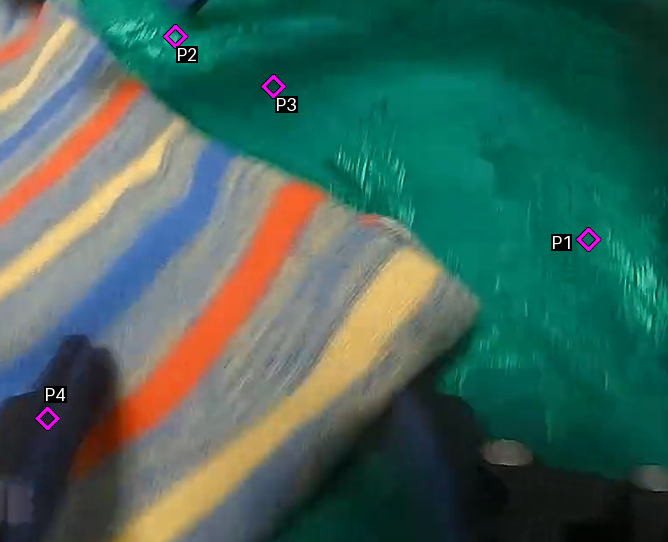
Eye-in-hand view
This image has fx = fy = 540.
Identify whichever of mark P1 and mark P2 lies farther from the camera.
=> Comparing how far mark P1 and mark P2 are from the camera, the farther is mark P2.
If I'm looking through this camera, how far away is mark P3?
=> Mark P3 sits 16.5 centimetres from the camera.
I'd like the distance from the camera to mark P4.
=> The distance from the camera to mark P4 comes out to 8.2 centimetres.
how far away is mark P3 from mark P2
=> The estimated distance from mark P3 to mark P2 is 5.3 centimetres.
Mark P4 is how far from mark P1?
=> Mark P4 lies at a distance from mark P1 of about 13.0 centimetres.
